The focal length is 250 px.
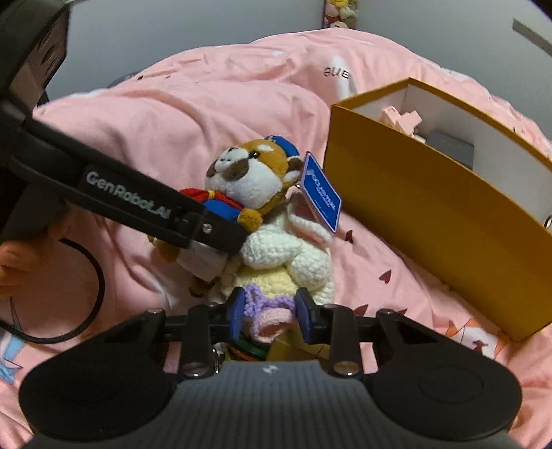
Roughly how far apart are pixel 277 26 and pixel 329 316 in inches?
74.24

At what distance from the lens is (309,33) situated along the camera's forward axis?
0.661 meters

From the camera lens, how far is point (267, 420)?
0.039 m

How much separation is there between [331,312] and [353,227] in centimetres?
15.7

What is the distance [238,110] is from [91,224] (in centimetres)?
18.0

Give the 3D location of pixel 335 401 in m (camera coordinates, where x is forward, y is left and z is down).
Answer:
(0.043, -0.013, 0.034)

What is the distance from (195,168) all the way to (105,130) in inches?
3.36

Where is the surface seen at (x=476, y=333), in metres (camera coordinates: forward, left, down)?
(0.166, -0.187, 0.092)

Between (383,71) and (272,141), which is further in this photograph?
(383,71)

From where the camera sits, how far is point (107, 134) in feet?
0.538

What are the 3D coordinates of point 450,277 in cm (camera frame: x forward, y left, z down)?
(20.1, -17.1, 4.3)

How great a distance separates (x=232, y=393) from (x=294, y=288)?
0.112 meters

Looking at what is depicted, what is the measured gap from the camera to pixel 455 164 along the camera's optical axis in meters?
0.149

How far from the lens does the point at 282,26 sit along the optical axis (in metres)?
1.361

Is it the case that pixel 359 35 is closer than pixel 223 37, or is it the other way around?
pixel 359 35

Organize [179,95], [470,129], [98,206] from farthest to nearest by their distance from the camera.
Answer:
[470,129]
[179,95]
[98,206]

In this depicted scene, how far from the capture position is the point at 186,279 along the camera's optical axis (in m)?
0.200

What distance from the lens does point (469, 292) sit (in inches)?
7.44

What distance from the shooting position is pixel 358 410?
0.040m

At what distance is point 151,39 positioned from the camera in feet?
2.942

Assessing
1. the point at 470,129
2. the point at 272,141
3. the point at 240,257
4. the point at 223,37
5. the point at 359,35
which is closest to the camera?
the point at 240,257

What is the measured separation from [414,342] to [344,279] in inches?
5.44

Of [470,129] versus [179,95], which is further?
[470,129]
